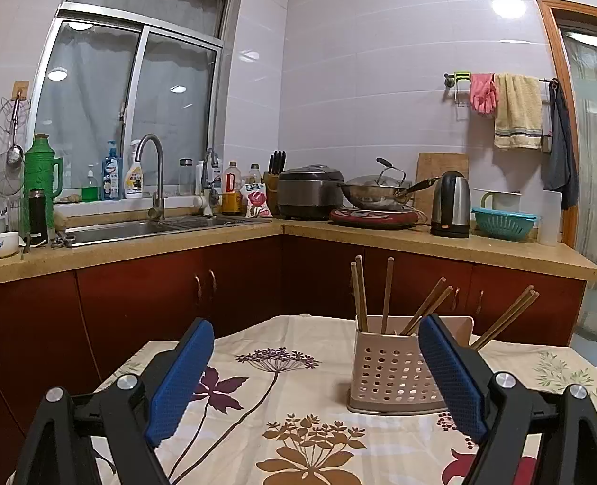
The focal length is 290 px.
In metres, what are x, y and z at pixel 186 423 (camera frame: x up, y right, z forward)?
(-0.265, -0.169, 0.345)

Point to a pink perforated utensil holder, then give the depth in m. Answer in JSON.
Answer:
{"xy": [389, 374], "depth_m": 0.365}

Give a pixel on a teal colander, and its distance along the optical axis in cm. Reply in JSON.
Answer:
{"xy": [503, 223], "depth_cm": 87.7}

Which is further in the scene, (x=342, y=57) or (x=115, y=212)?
(x=342, y=57)

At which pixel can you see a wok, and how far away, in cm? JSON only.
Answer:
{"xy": [375, 192], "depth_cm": 111.0}

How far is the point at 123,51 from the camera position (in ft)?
3.622

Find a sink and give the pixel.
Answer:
(148, 228)

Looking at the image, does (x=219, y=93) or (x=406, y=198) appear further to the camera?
(x=219, y=93)

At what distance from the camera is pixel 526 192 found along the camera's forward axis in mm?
996

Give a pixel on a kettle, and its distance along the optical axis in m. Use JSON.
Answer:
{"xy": [451, 204], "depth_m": 0.880}

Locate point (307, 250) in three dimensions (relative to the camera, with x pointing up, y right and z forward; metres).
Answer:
(-0.030, 0.035, 1.107)

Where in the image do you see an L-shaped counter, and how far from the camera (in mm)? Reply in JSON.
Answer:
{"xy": [408, 242], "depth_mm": 840}

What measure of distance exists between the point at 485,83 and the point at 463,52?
28.2 centimetres

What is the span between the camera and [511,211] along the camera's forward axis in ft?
3.004

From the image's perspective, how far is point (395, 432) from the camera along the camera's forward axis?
1.102 ft

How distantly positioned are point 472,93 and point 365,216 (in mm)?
759

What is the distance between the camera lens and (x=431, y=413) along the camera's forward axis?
36.6 centimetres

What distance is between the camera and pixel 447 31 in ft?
3.529

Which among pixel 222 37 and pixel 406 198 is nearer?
pixel 406 198

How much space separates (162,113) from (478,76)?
5.401ft

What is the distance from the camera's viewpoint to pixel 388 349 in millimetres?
358

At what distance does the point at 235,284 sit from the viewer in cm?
99.7

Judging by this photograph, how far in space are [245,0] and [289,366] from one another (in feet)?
6.762
